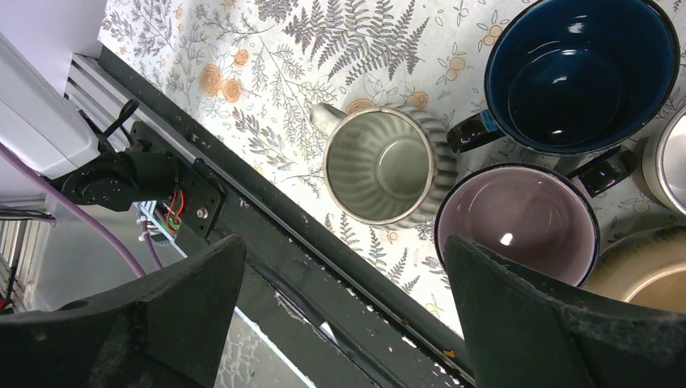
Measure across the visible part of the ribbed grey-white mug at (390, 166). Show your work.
Real size ≈ 9.8 cm
Edge pixels: (324, 166), (456, 167)
Size in pixels = √((456 − 324)² + (167 − 166)²) = 132 px
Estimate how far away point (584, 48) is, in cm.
23.8
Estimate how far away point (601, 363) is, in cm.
5.8
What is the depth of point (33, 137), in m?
0.294
